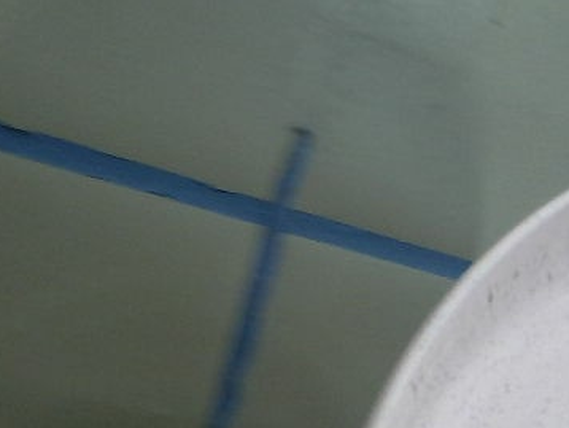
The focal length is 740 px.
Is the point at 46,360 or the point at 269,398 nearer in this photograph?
the point at 46,360

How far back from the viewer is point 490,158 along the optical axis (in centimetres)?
32.6

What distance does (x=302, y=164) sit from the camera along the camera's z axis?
0.290m

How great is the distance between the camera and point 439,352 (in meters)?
0.185

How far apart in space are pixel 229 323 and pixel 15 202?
0.087 metres

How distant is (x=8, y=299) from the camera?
244 millimetres

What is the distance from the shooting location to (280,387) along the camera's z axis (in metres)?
0.282

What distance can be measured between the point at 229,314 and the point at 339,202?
63 mm

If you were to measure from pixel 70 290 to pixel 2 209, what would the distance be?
0.115 feet

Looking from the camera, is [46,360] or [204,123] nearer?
[46,360]

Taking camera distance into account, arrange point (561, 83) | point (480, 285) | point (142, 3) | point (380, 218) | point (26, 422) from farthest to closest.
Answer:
point (561, 83)
point (380, 218)
point (142, 3)
point (26, 422)
point (480, 285)

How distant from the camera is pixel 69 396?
250 mm

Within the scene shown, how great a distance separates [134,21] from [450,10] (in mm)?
136

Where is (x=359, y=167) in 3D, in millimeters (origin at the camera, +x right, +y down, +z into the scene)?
(30, -18, 300)

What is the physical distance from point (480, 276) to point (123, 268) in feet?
0.425

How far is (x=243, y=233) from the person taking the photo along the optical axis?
279 millimetres

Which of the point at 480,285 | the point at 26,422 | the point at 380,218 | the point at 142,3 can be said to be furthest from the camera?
the point at 380,218

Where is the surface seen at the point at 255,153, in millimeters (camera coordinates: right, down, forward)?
(-11, -23, 282)

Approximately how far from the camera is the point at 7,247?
0.245 meters

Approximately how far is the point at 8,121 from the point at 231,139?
0.078 meters

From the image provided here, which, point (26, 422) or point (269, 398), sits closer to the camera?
point (26, 422)

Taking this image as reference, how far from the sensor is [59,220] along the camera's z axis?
0.827 feet

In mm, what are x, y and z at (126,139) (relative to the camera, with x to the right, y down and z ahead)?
(-56, -26, 263)
